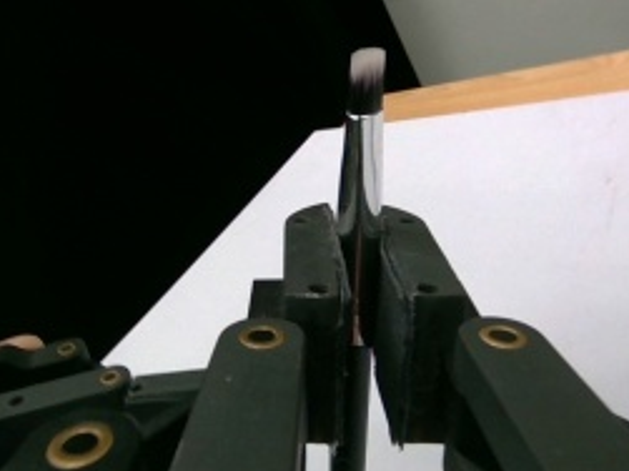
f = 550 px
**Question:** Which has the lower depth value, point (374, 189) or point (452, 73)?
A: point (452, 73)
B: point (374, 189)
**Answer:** B

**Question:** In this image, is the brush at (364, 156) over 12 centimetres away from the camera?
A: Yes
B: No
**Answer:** B

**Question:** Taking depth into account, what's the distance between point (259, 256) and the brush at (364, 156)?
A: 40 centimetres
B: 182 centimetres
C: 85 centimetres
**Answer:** A

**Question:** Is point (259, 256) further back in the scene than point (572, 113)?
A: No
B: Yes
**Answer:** B

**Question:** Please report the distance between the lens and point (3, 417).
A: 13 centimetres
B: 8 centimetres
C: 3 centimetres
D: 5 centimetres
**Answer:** A

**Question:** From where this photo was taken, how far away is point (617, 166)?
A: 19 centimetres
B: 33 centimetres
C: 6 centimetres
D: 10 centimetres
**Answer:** B

